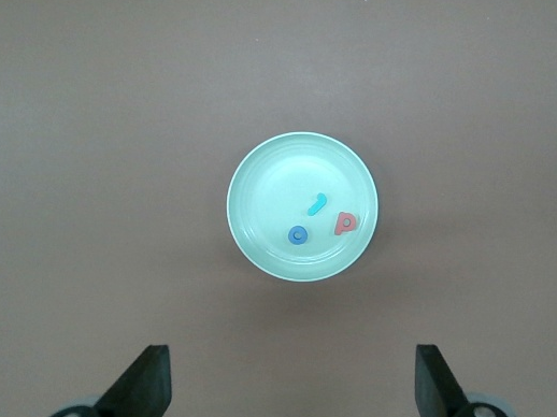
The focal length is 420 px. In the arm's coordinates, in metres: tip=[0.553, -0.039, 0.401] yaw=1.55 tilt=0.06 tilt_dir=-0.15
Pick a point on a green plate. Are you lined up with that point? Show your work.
Green plate: pixel (302, 206)
Going straight down, the gripper lands at: (315, 199)
Offset right in the picture ~ -0.018 m
Offset up in the picture ~ -0.010 m
Picture right, in the arm's axes = (cos(yaw), sin(yaw)) = (cos(1.55), sin(1.55)) = (0.021, 1.000)
Picture up, in the arm's axes = (-sin(yaw), cos(yaw)) = (-1.000, 0.021)
Move = offset right * picture right + offset up * picture up = -0.018 * (0.021, 1.000) + (-0.010) * (-1.000, 0.021) = (0.010, -0.018) m
Target = tip + move = (0.553, -0.039) + (0.010, -0.018) = (0.563, -0.057) m
Distance to move = sqrt(0.010**2 + (-0.018)**2) = 0.021 m
Lined up (within 0.02 m)? 0.021 >= 0.02, so no
